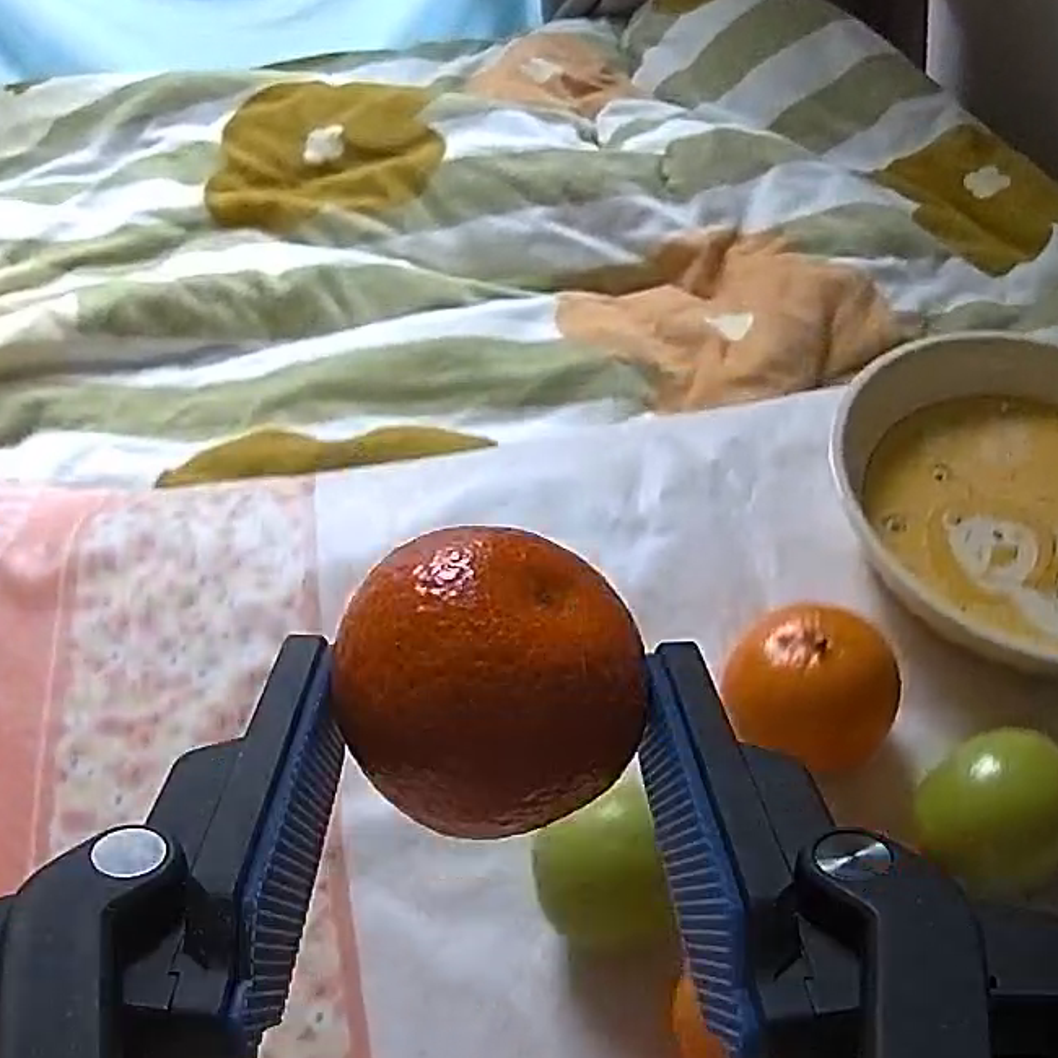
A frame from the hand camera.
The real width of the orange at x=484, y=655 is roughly 3.4 cm.
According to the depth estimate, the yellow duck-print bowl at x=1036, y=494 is 40.1 cm from the camera.
